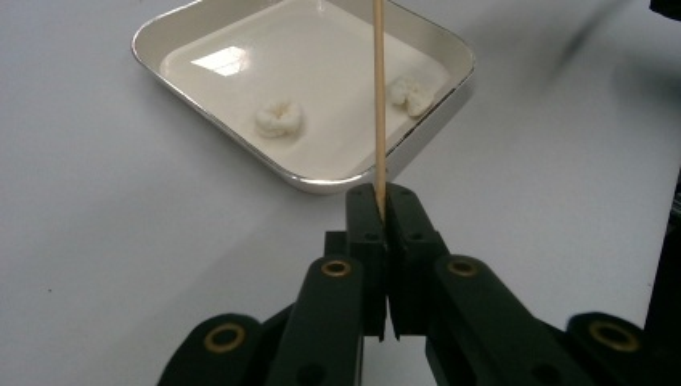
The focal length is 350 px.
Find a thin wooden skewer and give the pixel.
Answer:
(381, 97)

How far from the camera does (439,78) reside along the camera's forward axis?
218mm

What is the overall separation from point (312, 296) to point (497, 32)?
274 mm

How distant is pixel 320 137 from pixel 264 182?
0.039 meters

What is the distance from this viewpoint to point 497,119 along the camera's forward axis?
0.675ft

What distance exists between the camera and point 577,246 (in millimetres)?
161

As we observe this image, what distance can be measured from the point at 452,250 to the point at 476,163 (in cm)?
5.6

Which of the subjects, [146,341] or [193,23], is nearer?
[146,341]

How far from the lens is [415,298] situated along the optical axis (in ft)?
0.247

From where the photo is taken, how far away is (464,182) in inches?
6.92

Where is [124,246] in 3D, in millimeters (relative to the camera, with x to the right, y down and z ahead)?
(-85, 21, 136)

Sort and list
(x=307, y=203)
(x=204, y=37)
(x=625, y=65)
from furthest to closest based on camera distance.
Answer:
(x=625, y=65)
(x=204, y=37)
(x=307, y=203)

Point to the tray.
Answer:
[322,179]

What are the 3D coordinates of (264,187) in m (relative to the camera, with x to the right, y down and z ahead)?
(-0.035, -0.003, 0.160)

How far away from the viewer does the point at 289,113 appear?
0.172m

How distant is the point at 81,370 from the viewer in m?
0.112

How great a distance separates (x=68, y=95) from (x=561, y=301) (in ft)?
0.830

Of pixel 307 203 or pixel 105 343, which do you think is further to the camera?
pixel 307 203

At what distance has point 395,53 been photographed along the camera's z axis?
0.745ft
